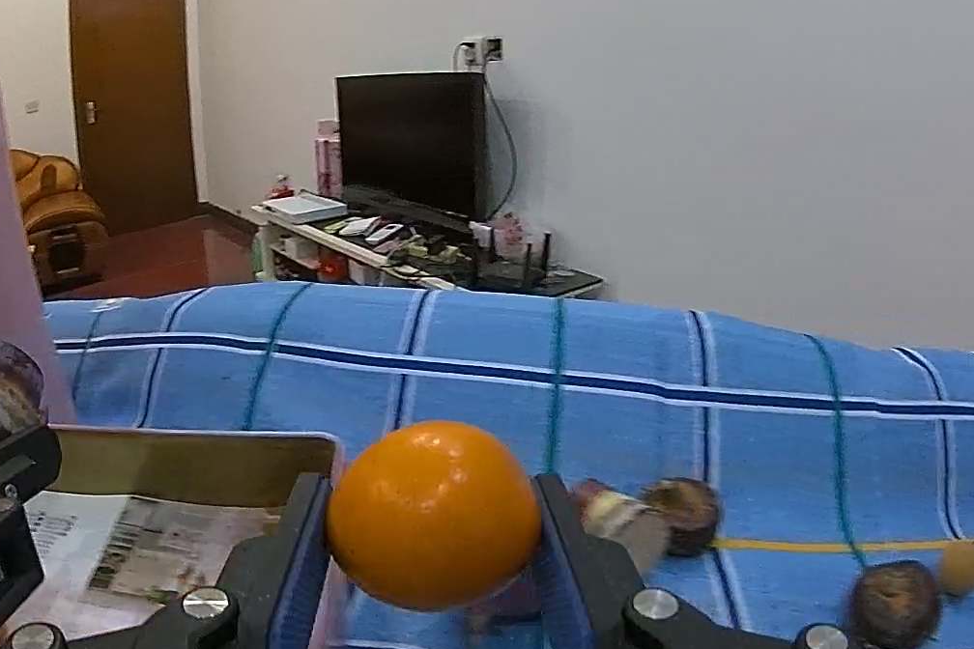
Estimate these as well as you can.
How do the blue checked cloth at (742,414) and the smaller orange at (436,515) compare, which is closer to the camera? smaller orange
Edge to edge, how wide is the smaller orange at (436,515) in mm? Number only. 36
